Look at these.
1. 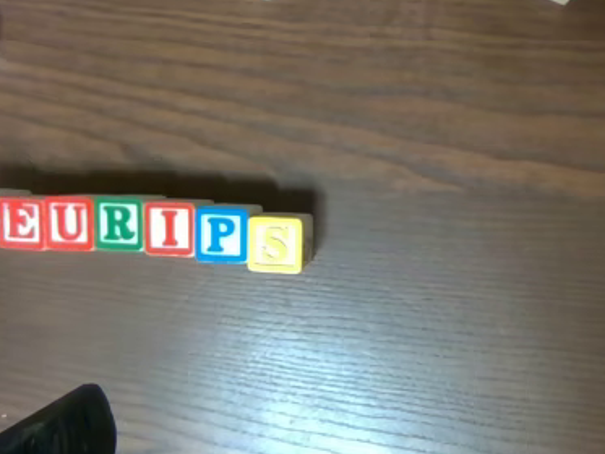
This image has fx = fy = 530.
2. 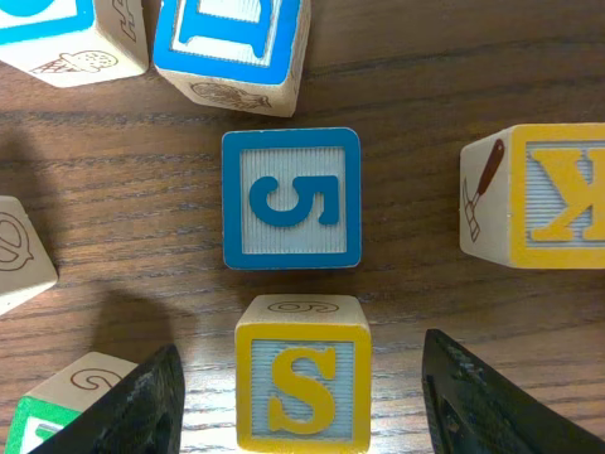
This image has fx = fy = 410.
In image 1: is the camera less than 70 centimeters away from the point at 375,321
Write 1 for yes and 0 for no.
1
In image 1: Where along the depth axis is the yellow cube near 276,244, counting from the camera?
Around 28.9 centimeters
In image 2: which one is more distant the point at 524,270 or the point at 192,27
The point at 524,270
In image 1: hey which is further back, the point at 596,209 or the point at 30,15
The point at 30,15
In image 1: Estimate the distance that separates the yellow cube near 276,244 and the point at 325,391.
Around 10.2 centimeters
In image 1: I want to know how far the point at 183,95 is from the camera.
Around 32.5 centimeters
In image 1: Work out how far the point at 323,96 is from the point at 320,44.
Around 2.9 centimeters
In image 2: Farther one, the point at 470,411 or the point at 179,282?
The point at 179,282
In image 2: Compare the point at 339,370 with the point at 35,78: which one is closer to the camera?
The point at 339,370
